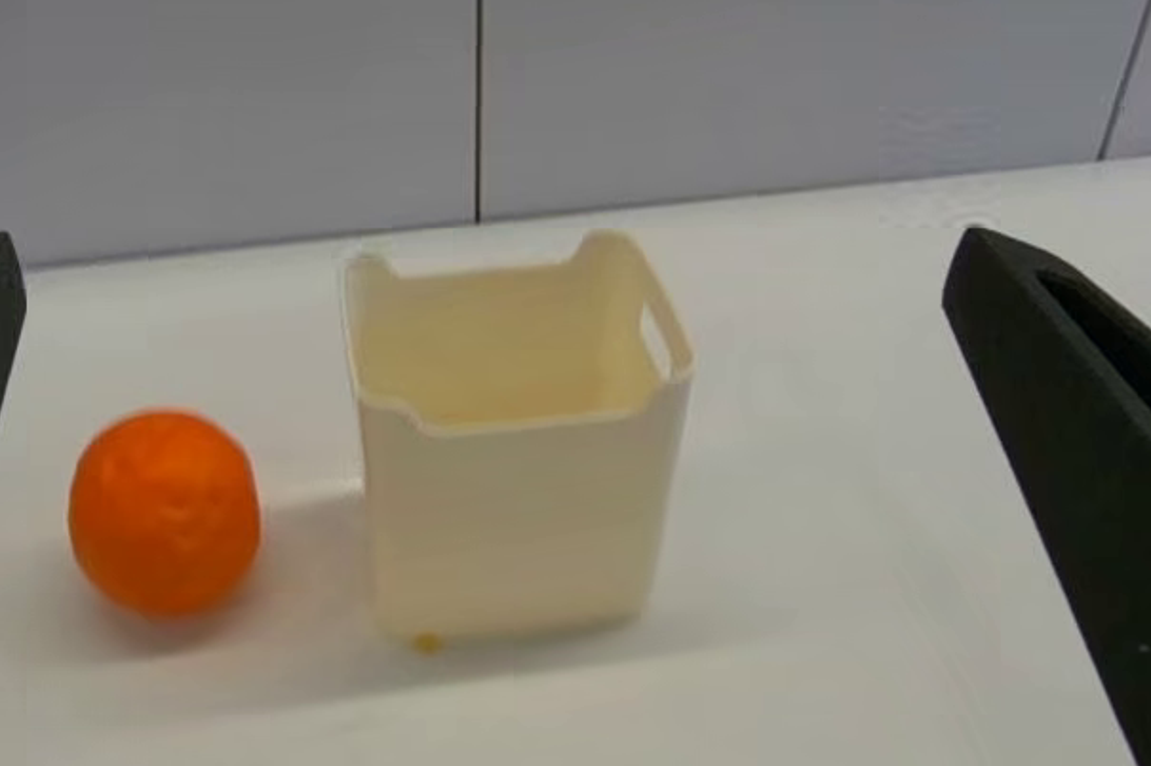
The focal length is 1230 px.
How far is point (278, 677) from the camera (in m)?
0.46
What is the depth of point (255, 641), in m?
0.48
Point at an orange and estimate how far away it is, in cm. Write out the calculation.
Pixel: (164, 514)
Edges: (153, 409), (174, 621)
Span in pixels = sqrt((174 - 153)^2 + (621 - 409)^2) = 213 px
Physical span: about 8.1 cm
Depth = focal length * physical span / span in pixels = 1230 * 8.1 / 213 = 46.8 cm
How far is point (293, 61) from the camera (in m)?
0.66
